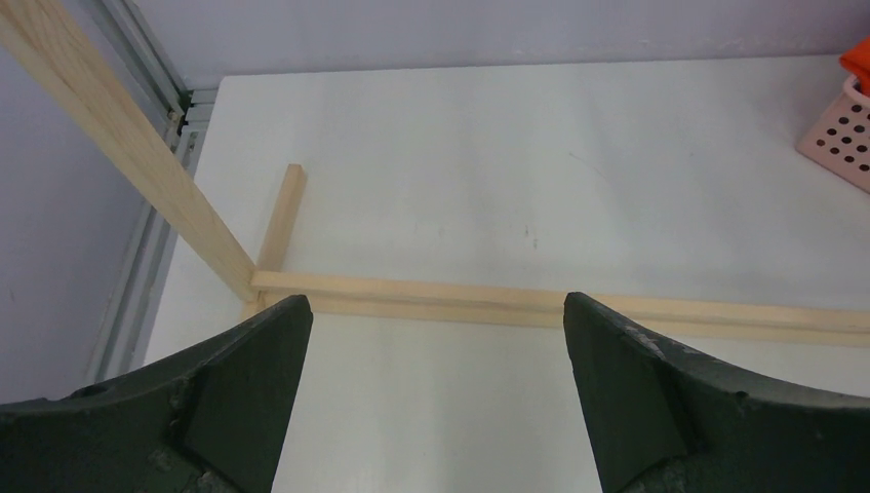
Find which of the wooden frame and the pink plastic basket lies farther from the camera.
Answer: The pink plastic basket is further away.
